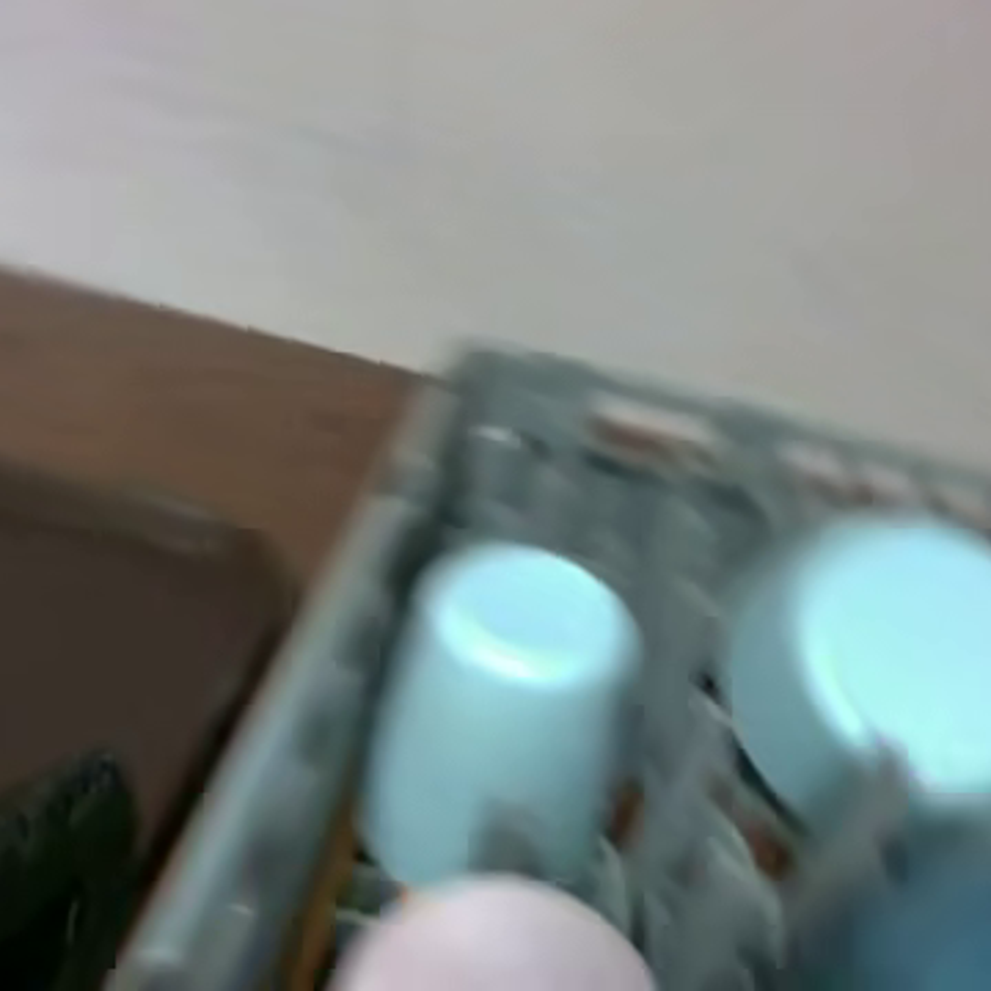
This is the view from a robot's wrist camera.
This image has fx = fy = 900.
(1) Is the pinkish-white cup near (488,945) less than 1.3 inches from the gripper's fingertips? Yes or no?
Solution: No.
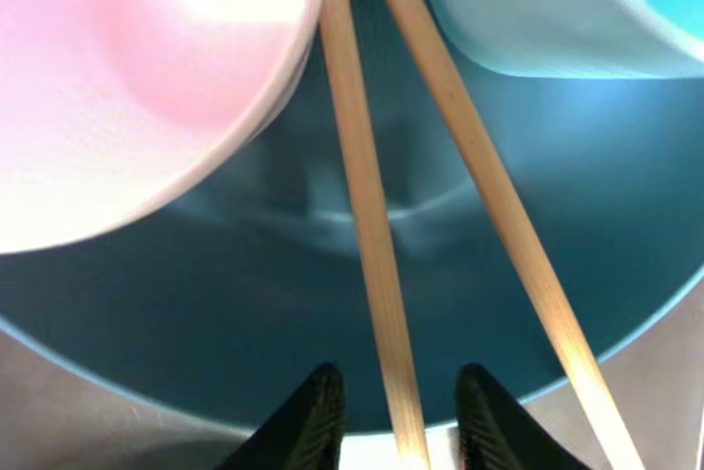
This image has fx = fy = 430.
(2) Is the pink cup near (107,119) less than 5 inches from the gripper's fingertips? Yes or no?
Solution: Yes.
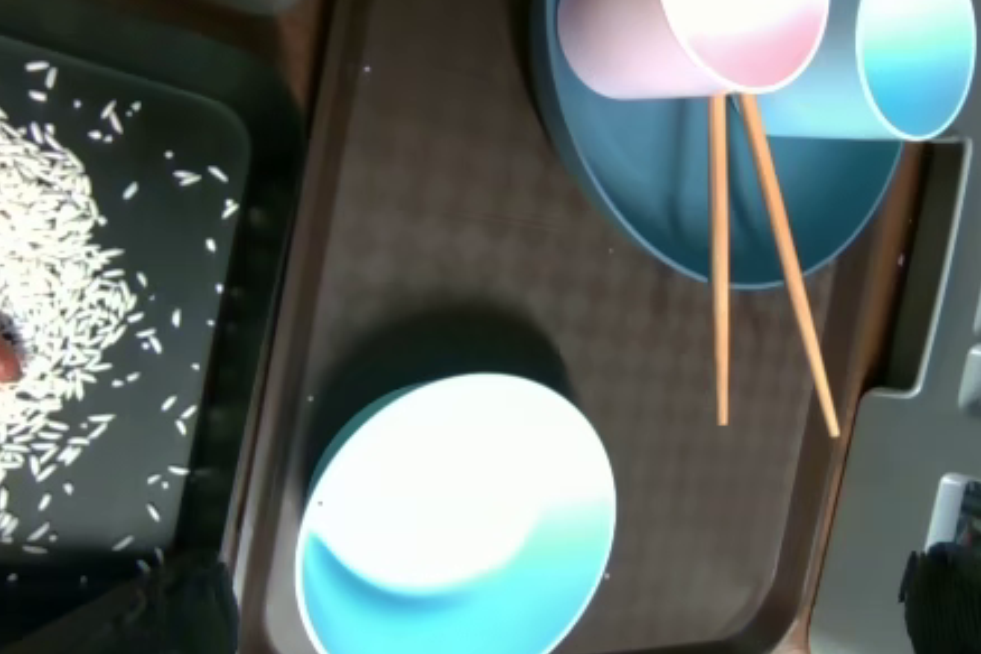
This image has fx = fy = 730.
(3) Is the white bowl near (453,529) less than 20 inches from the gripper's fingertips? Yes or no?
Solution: Yes.
